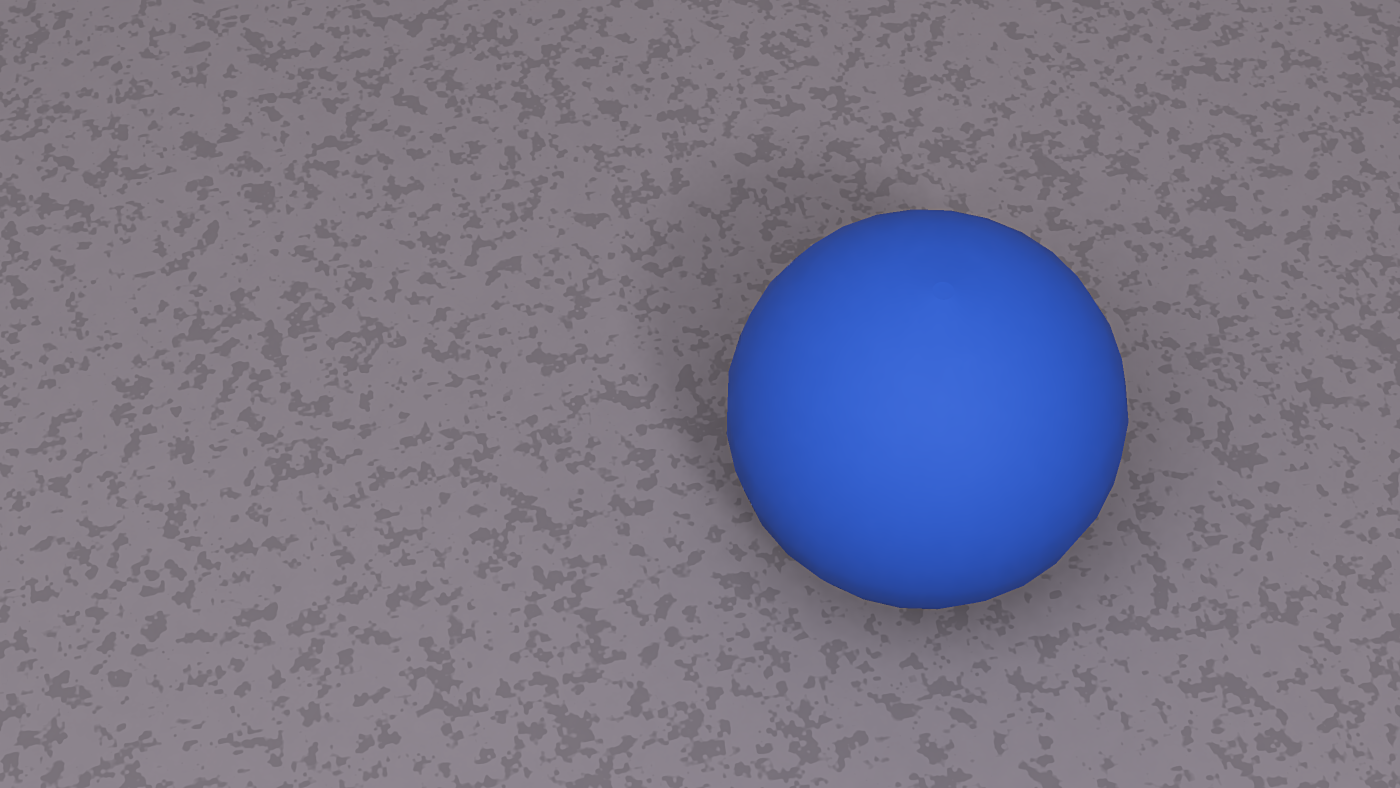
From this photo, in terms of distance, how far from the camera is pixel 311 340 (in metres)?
0.381

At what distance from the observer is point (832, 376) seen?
316 mm

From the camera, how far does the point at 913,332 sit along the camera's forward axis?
1.030ft

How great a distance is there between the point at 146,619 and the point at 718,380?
0.311 feet

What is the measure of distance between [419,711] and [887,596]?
70mm

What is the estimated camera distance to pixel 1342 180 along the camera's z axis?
400 mm

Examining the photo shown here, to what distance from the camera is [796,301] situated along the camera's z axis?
1.066 ft

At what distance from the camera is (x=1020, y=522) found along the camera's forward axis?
12.54 inches

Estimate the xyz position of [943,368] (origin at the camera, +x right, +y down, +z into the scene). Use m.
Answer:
(0.032, -0.003, 0.312)

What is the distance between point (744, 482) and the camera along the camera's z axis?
335mm

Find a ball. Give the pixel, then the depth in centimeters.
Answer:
(926, 409), 31.2 centimeters

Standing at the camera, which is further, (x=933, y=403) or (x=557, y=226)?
(x=557, y=226)

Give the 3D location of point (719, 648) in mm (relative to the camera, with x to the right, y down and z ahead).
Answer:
(3, 37, 351)

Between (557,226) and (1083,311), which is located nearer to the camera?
(1083,311)

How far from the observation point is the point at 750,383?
1.076 feet

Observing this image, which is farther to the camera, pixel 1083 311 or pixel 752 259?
pixel 752 259

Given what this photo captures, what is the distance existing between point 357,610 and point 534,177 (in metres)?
0.085

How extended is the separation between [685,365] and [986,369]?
0.252 ft
